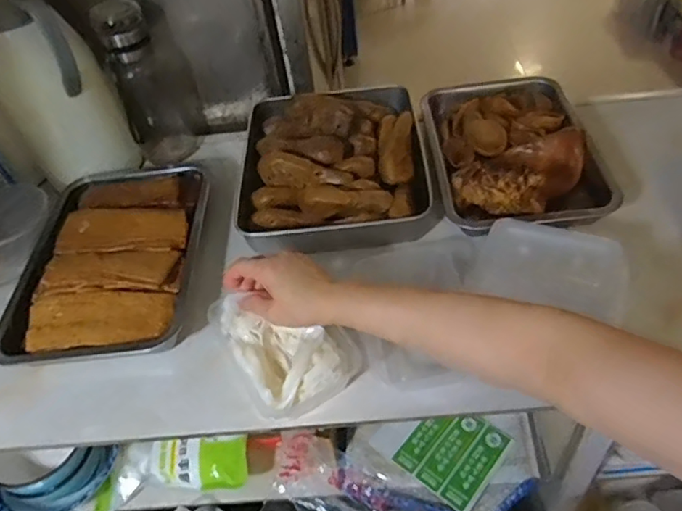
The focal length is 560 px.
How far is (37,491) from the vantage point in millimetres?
718

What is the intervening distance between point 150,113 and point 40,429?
44.6 centimetres

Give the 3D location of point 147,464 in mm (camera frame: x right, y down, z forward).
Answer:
(-255, 277, 754)

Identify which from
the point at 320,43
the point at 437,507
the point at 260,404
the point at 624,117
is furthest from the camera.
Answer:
the point at 320,43

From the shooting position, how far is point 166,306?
2.071 feet

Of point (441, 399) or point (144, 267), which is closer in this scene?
point (441, 399)

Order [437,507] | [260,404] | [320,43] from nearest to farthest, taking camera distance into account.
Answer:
[260,404]
[437,507]
[320,43]

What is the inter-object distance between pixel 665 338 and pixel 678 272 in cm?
7.8

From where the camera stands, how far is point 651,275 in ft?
2.059

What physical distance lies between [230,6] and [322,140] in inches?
9.37

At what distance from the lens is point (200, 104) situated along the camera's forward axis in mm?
877

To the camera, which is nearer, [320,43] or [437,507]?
[437,507]

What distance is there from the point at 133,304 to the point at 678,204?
685 millimetres

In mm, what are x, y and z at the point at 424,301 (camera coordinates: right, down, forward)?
(69, 38, 459)

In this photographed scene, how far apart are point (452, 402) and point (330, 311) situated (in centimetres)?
15.6

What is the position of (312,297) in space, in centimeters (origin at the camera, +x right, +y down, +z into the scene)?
(-2.6, 3.9, 52.0)

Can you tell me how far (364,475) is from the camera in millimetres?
697

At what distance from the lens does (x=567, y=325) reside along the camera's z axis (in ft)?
1.285

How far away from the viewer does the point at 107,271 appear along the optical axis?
24.90 inches

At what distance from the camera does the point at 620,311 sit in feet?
1.764

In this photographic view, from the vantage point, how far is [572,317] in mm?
400

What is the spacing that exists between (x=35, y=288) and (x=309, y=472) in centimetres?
40.2

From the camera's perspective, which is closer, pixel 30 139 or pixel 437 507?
pixel 437 507
